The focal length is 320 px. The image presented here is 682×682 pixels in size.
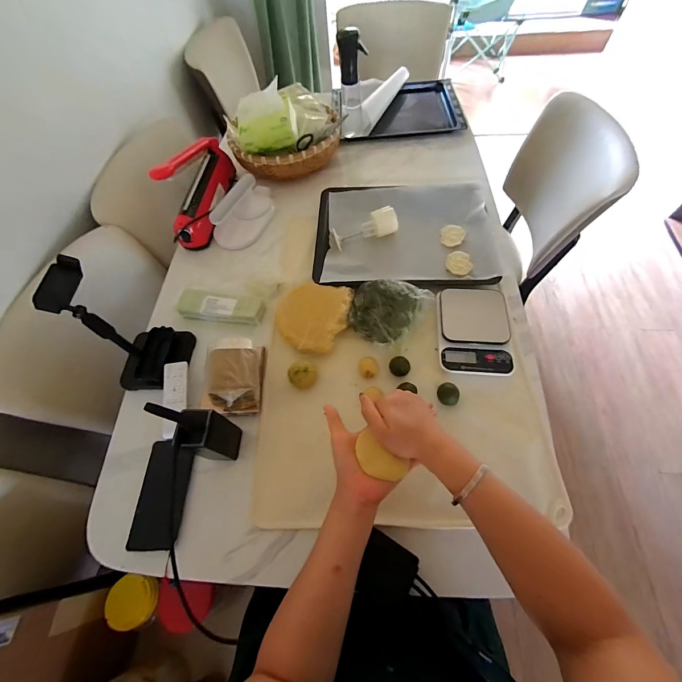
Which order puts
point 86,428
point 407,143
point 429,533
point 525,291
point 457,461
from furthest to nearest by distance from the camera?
point 525,291 → point 407,143 → point 86,428 → point 429,533 → point 457,461

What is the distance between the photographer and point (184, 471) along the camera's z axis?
20.34 inches

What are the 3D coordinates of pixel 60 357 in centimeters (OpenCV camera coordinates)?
(-57.1, 3.3, 65.0)

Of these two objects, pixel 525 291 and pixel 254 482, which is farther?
pixel 525 291

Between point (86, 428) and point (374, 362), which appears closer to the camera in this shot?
point (374, 362)

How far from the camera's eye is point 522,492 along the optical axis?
0.49 m

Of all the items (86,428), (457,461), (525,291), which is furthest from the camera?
(525,291)

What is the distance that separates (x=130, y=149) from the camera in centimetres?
78.8

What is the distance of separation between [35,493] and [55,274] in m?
0.41

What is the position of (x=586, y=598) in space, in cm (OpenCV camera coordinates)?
(22.4, 23.5, 29.1)

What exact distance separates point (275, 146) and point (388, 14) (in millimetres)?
968

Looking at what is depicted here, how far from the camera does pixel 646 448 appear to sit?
115.8 cm

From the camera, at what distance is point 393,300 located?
0.59m

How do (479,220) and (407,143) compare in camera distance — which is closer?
(479,220)

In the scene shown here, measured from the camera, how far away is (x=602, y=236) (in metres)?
1.65

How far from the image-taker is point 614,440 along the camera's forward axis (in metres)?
1.17

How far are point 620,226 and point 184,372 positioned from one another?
215.4cm

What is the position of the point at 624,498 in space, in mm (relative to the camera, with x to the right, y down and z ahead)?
(974, 540, 1098)

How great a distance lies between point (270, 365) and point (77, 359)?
420mm

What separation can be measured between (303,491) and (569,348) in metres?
1.34

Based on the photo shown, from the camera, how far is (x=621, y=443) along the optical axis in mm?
1168

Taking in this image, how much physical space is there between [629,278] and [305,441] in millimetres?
1823

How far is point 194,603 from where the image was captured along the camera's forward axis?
22.01 inches
